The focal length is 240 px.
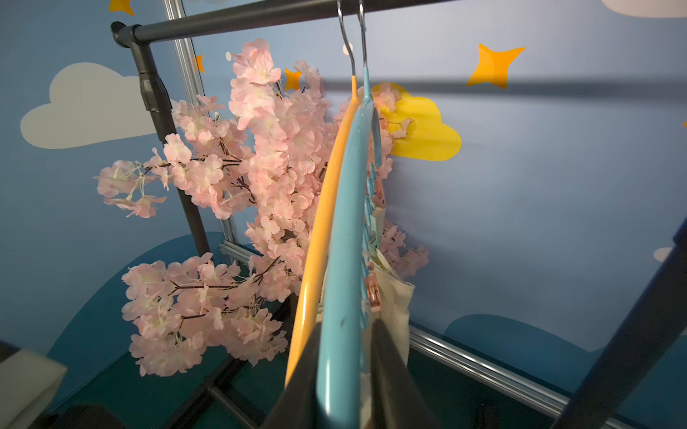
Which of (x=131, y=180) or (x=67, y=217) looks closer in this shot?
(x=131, y=180)

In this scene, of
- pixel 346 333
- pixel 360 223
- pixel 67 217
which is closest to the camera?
pixel 346 333

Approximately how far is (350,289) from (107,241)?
83.5 cm

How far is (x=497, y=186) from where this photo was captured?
41.9 cm

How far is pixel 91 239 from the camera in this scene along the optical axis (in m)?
0.602

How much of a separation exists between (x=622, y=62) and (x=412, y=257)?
0.414m

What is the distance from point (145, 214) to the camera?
338 millimetres

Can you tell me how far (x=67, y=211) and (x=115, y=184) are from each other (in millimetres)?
403

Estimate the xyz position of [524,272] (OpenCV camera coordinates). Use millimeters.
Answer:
(341, 124, 453)

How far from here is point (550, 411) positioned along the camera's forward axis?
1.570ft

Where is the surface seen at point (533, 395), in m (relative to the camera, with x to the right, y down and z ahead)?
(0.385, 0.364, 0.487)

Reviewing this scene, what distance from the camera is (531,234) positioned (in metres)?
0.423

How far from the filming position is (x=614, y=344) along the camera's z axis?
0.179m

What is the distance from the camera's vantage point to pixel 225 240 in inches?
36.10

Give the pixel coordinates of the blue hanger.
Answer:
[345, 223]

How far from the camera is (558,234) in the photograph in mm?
404

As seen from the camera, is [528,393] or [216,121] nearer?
[216,121]

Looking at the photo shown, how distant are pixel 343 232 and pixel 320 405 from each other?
4.7 centimetres
